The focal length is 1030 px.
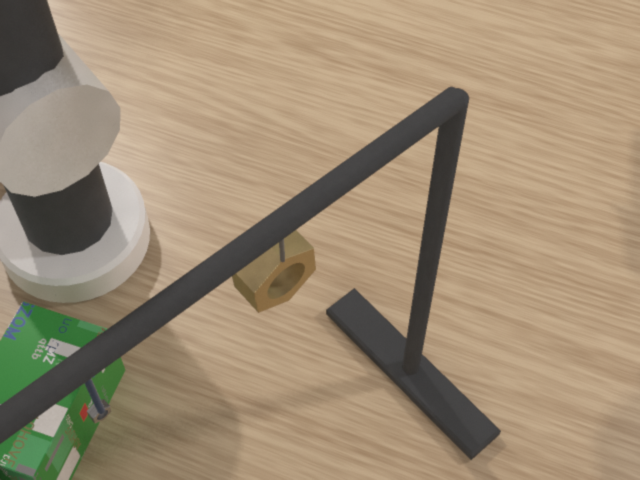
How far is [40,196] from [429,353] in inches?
12.39

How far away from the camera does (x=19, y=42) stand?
61.5 centimetres

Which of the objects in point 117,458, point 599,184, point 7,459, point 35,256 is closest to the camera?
point 7,459

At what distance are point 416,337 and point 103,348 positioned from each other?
330mm

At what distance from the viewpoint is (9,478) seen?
2.284 feet

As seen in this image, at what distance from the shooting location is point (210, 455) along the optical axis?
2.467 feet

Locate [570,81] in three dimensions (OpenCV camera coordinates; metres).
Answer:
(0.230, -0.146, 0.945)

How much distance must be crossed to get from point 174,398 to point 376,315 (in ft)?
0.549

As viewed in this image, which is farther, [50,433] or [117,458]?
[117,458]

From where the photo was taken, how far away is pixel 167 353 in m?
0.796

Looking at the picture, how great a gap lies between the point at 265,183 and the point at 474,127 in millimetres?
194

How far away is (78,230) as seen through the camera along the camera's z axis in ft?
2.570

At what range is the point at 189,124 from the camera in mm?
918

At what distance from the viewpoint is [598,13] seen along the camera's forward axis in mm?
991

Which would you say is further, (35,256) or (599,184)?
(599,184)

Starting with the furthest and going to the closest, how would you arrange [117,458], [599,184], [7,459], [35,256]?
[599,184], [35,256], [117,458], [7,459]

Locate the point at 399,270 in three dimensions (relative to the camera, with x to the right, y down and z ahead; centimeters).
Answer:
(6.5, 2.5, 83.6)

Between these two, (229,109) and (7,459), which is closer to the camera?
(7,459)

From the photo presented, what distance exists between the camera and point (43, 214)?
2.479 feet

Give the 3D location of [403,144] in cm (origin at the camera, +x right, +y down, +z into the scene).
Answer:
(4.0, -4.6, 49.4)

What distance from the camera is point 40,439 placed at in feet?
2.252

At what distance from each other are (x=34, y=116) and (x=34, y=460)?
0.226 meters

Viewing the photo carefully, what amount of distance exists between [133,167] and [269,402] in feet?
0.829
